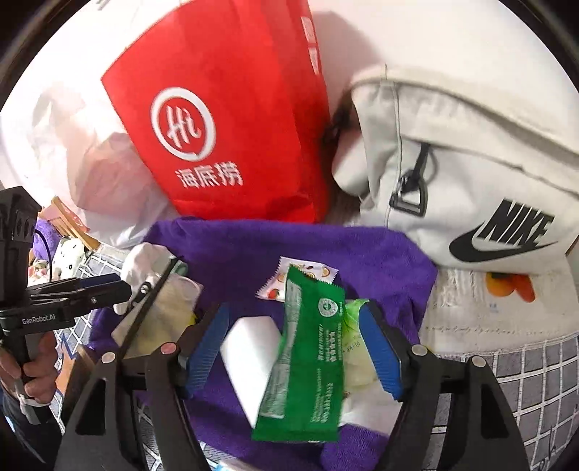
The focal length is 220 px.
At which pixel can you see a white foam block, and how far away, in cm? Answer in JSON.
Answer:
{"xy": [249, 355], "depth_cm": 13.0}

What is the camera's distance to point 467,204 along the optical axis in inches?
5.34

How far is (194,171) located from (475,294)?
327 millimetres

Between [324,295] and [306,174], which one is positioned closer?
[324,295]

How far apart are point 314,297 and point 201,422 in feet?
0.46

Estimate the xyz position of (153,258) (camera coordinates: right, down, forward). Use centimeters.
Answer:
(-18.2, 1.5, 24.7)

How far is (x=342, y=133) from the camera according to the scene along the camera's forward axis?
0.22m

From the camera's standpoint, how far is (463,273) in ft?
0.61

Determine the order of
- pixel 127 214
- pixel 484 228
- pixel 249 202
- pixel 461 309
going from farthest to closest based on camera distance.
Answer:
pixel 127 214 → pixel 249 202 → pixel 461 309 → pixel 484 228

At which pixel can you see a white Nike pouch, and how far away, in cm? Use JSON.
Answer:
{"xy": [470, 181], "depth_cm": 12.6}

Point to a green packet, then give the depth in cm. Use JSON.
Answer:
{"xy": [311, 362], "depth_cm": 13.0}

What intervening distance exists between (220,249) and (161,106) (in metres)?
0.18

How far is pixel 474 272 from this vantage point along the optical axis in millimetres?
180

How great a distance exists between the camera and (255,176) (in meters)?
0.20

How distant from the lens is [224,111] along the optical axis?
15.5 cm

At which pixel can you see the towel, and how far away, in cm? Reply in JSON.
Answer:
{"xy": [289, 242], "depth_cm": 22.8}

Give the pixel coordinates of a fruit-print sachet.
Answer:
[307,269]

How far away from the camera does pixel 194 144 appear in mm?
189

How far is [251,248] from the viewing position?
0.810 ft

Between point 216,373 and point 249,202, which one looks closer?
point 216,373

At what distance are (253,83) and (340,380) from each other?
0.714ft

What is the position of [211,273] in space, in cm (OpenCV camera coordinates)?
(-9.5, 3.1, 24.4)
